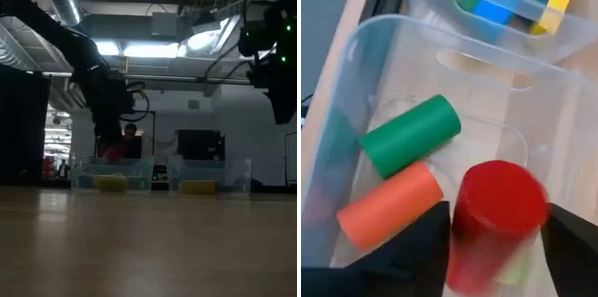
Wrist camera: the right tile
> From the green cylinder at pixel (x=410, y=134), how far is the orange cylinder at pixel (x=390, y=205) (cm)? A rough figure will do. Leave out the unit.
4
> The green cylinder at pixel (x=410, y=134): how wide (cm)? A rough figure will do. Leave out the unit.
3
> I need the length of the green cylinder at pixel (x=410, y=134). Measure in cm. A rough figure will do. Leave out the unit.
6
